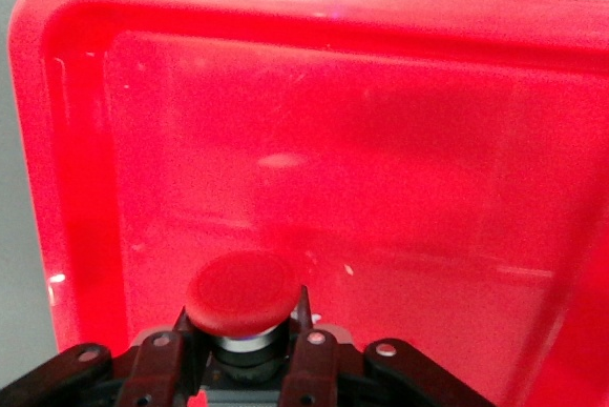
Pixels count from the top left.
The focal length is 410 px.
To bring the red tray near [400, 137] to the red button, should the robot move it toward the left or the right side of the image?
Left
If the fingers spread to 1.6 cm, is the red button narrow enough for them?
No
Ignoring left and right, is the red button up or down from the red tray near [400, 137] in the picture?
Down
